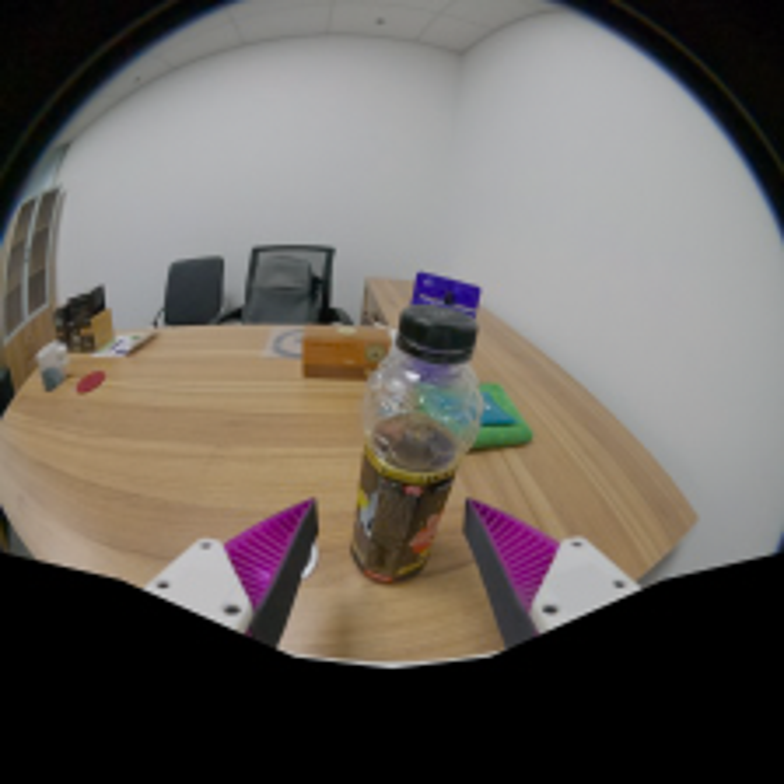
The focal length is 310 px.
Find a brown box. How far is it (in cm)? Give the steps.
Location: (341, 351)
Edge pixels: (346, 327), (346, 376)
Apparent size = 376 - 327 = 49 px
True size ≈ 8.7 cm
Depth = focal length · true size / apparent size = 310 · 8.7 / 49 = 55.0 cm
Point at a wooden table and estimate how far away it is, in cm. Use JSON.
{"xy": [211, 421], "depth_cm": 39.0}
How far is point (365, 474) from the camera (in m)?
0.19
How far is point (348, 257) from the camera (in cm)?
170.4
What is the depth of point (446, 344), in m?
0.14
